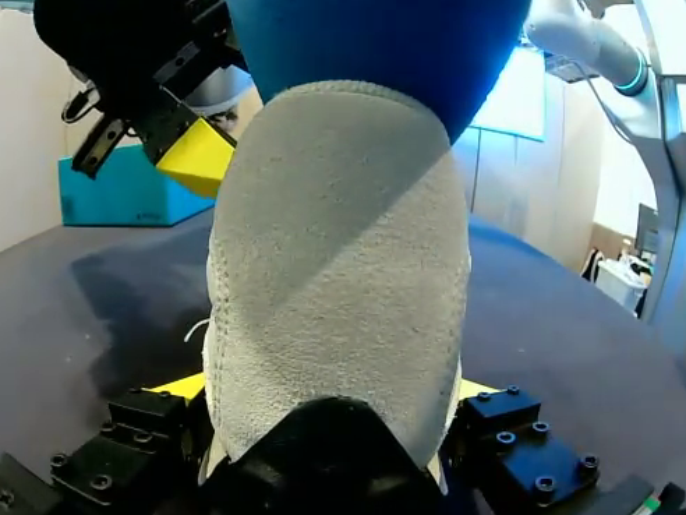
[request] Of the point at column 92, row 356 and the point at column 494, row 150, which sits deeper in the scene?
[reply] point at column 494, row 150
[request] how far apart the point at column 494, row 150 and the point at column 517, row 351
Measure in inches. Number only.
[reply] 87.9
[request] Give me the range from the camera to the point at column 517, row 351. Measure in inches. Number only.
[reply] 7.0
[request] closer one? the point at column 169, row 378 / the point at column 522, row 184
[reply] point at column 169, row 378
[request] Check which of the point at column 190, row 317 and the point at column 547, row 221 is farther from the camera.
[reply] point at column 547, row 221
[request] Estimate, in the real 3D scene, the distance from the point at column 547, row 221 to the point at column 522, row 184. Measure in inches. Number only.
[reply] 16.5
